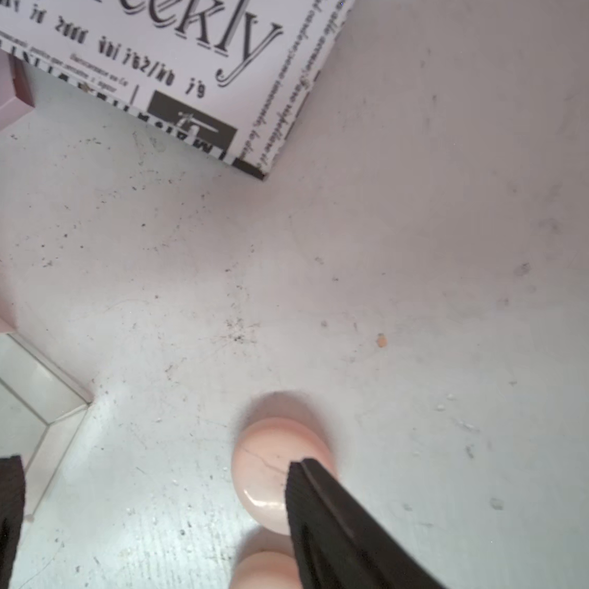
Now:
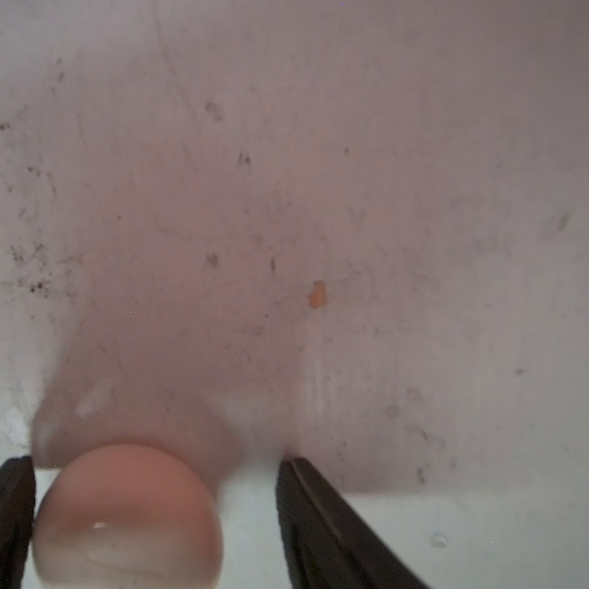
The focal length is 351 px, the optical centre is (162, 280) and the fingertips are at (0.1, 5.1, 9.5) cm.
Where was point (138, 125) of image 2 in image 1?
[285, 267]
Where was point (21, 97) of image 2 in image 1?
[235, 259]
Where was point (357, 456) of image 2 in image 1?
[423, 436]
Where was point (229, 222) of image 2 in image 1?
[331, 306]
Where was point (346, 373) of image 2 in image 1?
[405, 383]
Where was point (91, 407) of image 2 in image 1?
[263, 403]
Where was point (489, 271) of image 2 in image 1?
[473, 327]
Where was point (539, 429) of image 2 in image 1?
[538, 420]
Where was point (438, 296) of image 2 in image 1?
[448, 340]
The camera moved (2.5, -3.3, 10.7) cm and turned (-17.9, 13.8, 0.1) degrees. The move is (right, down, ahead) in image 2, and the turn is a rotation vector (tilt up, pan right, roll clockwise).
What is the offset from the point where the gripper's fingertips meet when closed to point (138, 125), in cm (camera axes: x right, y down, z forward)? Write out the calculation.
In image 1: (285, 267)
Lens distortion: small
Corrected for the turn = (285, 267) rotated by (17.9, -13.8, -0.1) degrees = (200, 155)
Shift in x = 200 - 138 = 62 px
Pixels from centre = 200 - 162 = 38 px
Depth = (focal length · move right - pixels from centre · move ahead) / shift = (351 · 2.5 - 38 · 10.7) / 62 = (877.5 - 406.6) / 62 = 470.9 / 62 = 7.6 cm
Right of the camera ≈ -0.5 cm
Down from the camera ≈ -3.1 cm
Offset = (right, down, depth) - fingertips = (-0.5, -3.1, 7.6) - (0.1, 5.1, 9.5) = (-0.6, -8.2, -1.9) cm
Between the fingers? no
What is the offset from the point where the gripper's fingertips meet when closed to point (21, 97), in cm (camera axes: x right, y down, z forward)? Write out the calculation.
In image 1: (235, 259)
Lens distortion: small
Corrected for the turn = (235, 259) rotated by (17.9, -13.8, -0.1) degrees = (151, 144)
Shift in x = 151 - 21 = 130 px
Pixels from centre = 151 - 162 = -11 px
Depth = (focal length · move right - pixels from centre · move ahead) / shift = (351 · 2.5 - (-11) · 10.7) / 130 = (877.5 - (-117.7)) / 130 = 995.2 / 130 = 7.7 cm
Right of the camera ≈ -3.1 cm
Down from the camera ≈ -3.7 cm
Offset = (right, down, depth) - fingertips = (-3.1, -3.7, 7.7) - (0.1, 5.1, 9.5) = (-3.2, -8.8, -1.8) cm
Between the fingers? no
